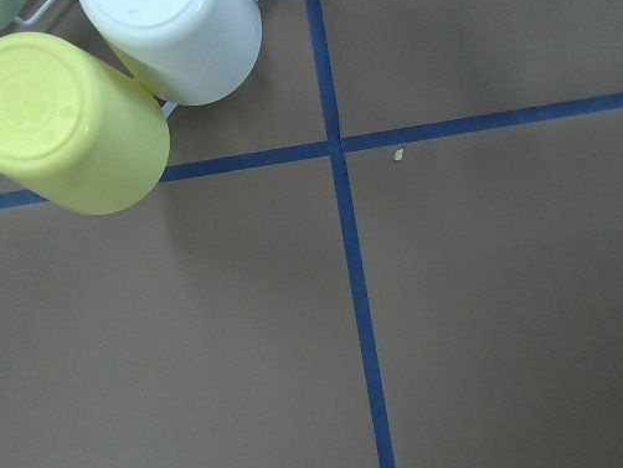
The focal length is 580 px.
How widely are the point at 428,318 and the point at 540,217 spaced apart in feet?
0.316

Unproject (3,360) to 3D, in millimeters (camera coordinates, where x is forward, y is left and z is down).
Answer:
(371, 201, 83)

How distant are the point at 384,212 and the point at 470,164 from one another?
0.209 ft

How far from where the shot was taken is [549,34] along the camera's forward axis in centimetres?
37.7

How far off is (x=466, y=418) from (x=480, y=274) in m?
0.092

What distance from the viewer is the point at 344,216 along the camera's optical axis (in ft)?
1.226

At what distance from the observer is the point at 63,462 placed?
368 millimetres

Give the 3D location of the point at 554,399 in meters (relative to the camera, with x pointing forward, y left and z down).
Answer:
(0.369, -0.154, 0.105)

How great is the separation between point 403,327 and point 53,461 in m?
0.243

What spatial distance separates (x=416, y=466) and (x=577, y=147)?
22.9cm

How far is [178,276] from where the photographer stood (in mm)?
372

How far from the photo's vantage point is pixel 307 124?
376 mm

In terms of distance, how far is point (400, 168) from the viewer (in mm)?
375

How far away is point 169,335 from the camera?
14.61 inches

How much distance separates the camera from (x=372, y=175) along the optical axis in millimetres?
374

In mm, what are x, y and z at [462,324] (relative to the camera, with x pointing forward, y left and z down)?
(371, -96, 58)

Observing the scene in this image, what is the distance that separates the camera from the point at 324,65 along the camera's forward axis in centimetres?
37.7

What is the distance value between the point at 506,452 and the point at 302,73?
0.276 meters
